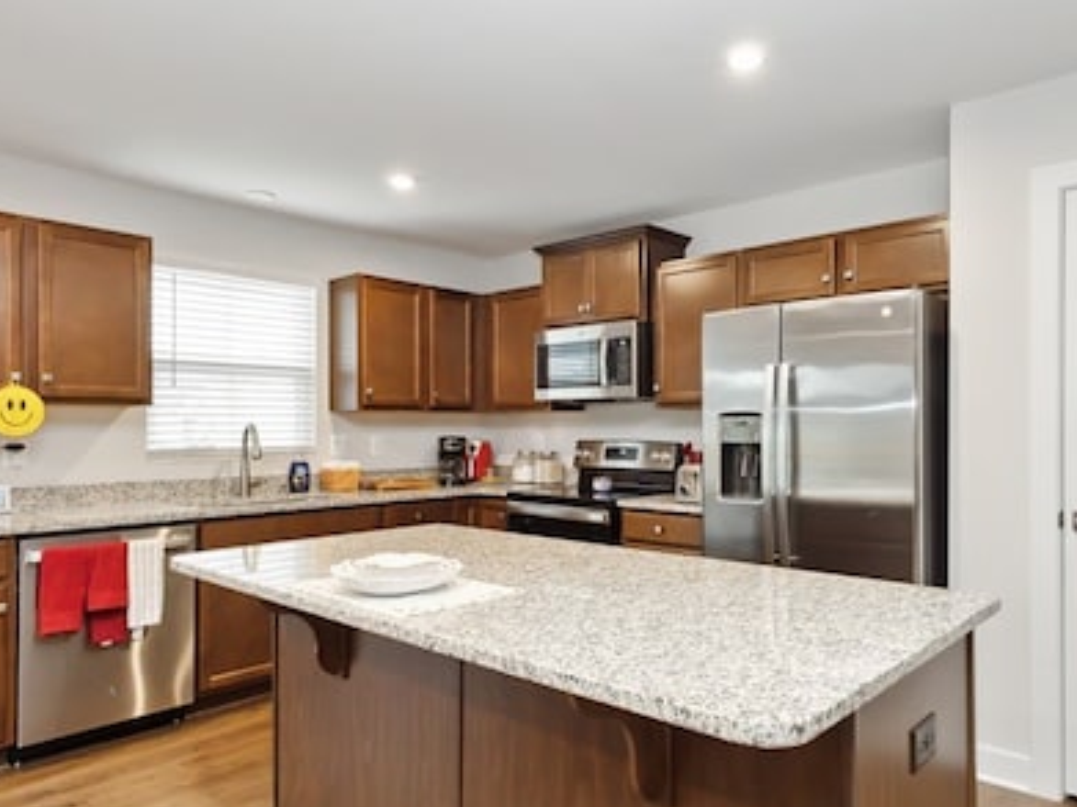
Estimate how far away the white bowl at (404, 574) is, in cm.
183.3
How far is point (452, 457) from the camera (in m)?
5.408
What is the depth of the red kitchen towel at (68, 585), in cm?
307.8
